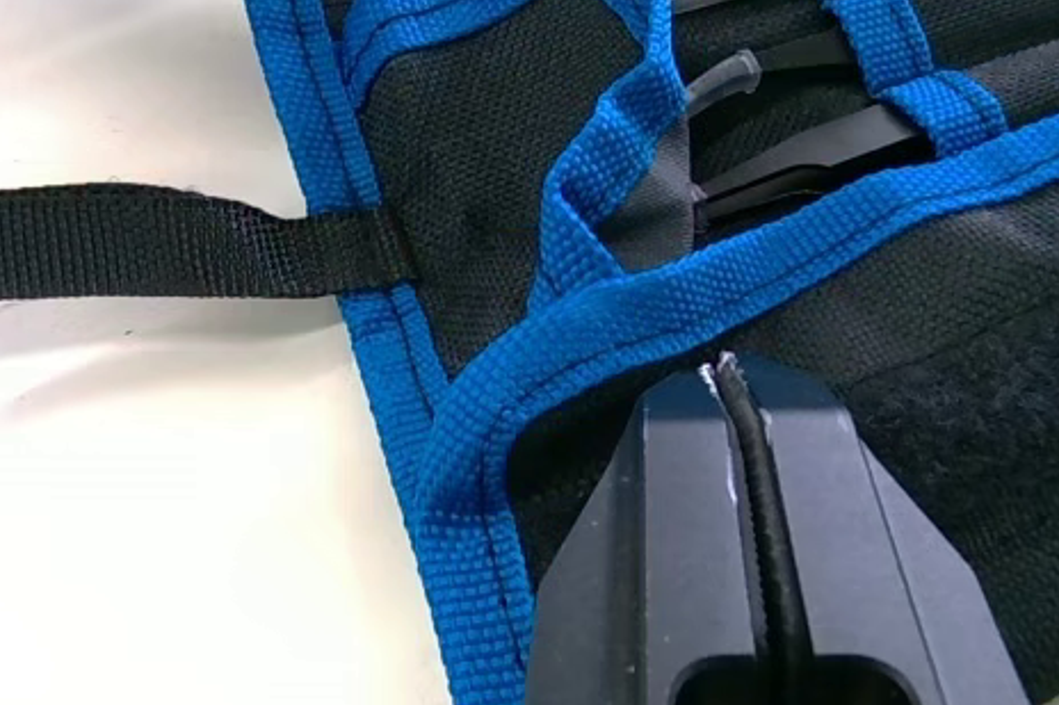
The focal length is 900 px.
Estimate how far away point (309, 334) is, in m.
0.129
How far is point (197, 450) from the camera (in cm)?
12.0
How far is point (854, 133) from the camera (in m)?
0.127
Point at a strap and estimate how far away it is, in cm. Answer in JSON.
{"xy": [135, 240], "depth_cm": 12.2}
